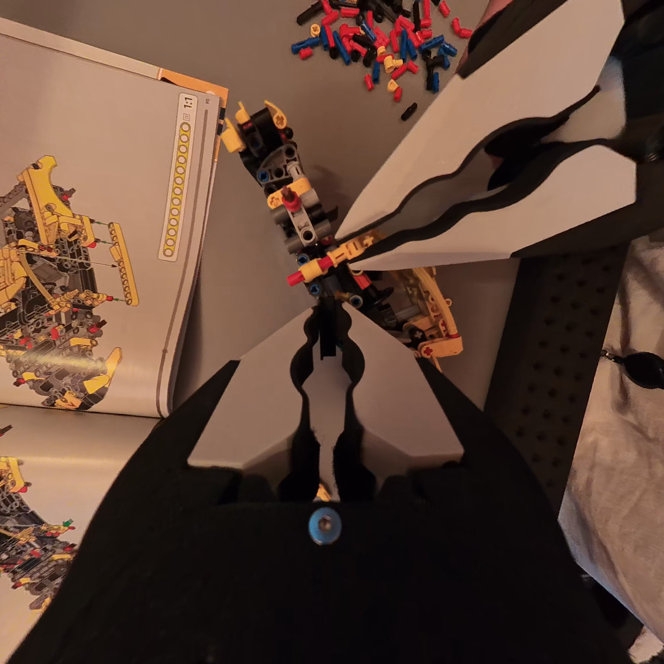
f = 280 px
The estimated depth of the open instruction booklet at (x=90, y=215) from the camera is 0.21 m.
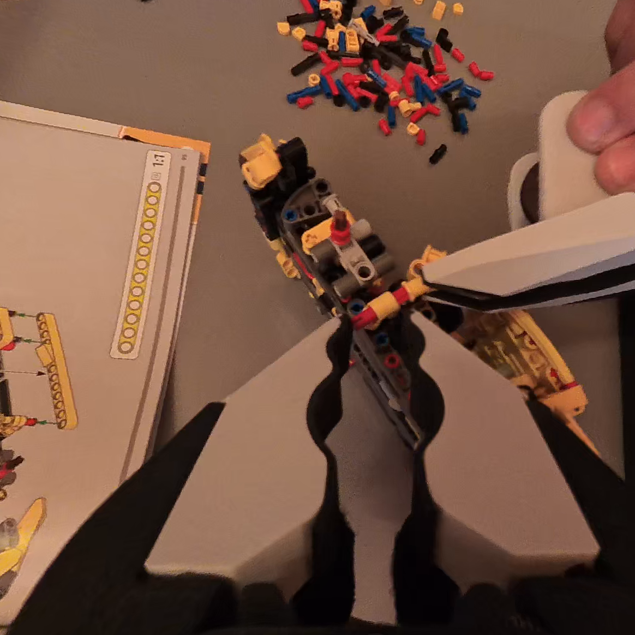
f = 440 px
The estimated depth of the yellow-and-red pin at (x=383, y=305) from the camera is 0.14 m.
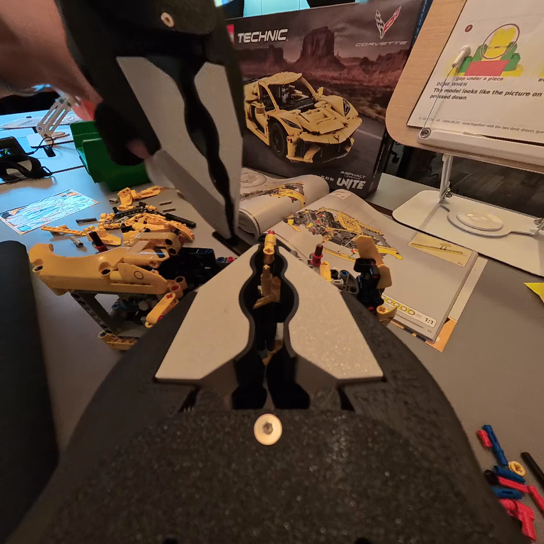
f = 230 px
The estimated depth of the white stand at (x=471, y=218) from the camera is 0.38 m.
